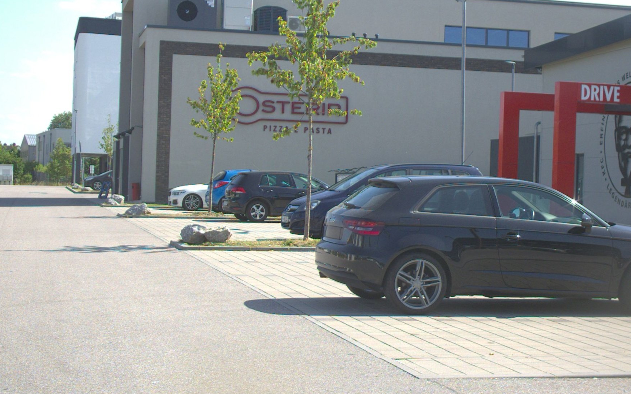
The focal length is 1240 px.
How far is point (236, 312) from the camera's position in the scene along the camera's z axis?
12.8 meters

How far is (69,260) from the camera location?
788 inches

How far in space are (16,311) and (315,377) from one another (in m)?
5.16

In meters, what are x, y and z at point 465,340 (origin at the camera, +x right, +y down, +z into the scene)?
(1.33, 1.26, 11.02)

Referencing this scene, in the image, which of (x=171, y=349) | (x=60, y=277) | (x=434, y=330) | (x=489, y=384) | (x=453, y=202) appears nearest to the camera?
(x=489, y=384)

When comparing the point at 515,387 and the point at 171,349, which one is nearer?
the point at 515,387

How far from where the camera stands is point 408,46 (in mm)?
50509

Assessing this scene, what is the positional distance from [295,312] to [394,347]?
8.15ft

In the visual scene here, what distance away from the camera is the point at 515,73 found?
169 ft

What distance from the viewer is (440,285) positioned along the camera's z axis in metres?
12.4

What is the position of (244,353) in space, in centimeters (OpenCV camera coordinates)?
(-56, 124, 987)

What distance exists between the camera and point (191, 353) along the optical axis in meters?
9.97

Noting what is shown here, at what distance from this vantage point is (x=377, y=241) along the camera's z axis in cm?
1233

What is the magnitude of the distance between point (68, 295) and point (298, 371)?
6026 millimetres

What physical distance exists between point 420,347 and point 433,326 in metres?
1.45

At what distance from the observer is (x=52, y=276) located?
17.0 metres

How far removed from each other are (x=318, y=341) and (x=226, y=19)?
4115 cm

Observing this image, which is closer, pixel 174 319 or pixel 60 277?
pixel 174 319

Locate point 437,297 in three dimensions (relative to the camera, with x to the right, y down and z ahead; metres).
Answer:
(1.24, 1.01, 12.54)

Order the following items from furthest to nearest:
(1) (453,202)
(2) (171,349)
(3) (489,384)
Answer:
(1) (453,202) → (2) (171,349) → (3) (489,384)

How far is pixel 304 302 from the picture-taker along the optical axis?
1390cm

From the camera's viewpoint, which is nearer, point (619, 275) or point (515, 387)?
point (515, 387)

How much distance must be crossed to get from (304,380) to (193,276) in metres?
8.63
